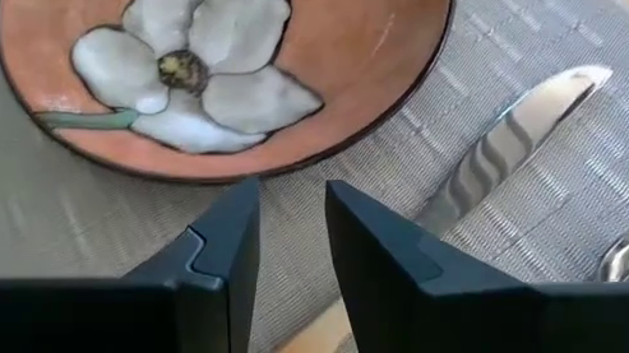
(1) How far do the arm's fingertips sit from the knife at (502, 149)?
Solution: approx. 11.4 centimeters
